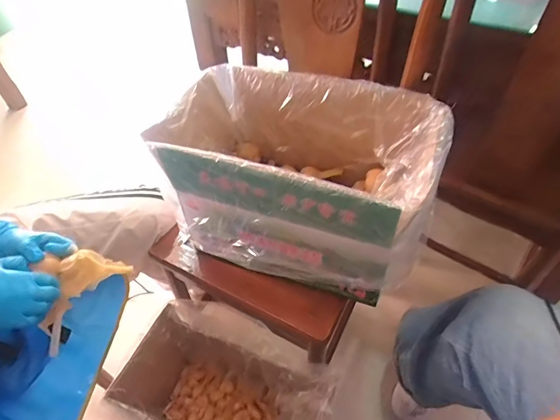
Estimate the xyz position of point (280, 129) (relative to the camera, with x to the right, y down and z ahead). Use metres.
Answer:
(0.000, -0.153, 0.712)

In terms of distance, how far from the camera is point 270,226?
58.9 cm

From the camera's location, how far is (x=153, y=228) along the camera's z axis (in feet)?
2.412

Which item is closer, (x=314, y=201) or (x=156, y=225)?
(x=314, y=201)

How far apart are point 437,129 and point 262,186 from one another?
0.862 ft

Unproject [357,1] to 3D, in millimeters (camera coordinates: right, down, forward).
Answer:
(127, -343, 619)

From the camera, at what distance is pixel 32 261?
1.621ft

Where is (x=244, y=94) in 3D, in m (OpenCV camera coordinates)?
(-0.066, -0.214, 0.698)

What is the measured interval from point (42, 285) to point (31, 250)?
0.197ft

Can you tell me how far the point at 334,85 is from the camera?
0.626 meters

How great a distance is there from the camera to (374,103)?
0.615 meters

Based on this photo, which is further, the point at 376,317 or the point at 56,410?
the point at 376,317

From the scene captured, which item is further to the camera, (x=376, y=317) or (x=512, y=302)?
(x=376, y=317)

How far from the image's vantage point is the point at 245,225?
2.008 feet

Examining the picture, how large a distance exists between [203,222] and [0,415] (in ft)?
1.376

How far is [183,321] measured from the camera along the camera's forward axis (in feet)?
2.653

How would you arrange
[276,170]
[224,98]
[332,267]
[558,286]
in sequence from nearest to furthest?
[276,170] < [332,267] < [224,98] < [558,286]

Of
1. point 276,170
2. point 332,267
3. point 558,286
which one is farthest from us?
point 558,286

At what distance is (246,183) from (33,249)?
0.294m

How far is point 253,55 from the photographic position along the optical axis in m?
0.736

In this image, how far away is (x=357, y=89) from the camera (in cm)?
61.8

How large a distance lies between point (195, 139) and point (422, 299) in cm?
74.0

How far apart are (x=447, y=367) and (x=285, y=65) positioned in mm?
697
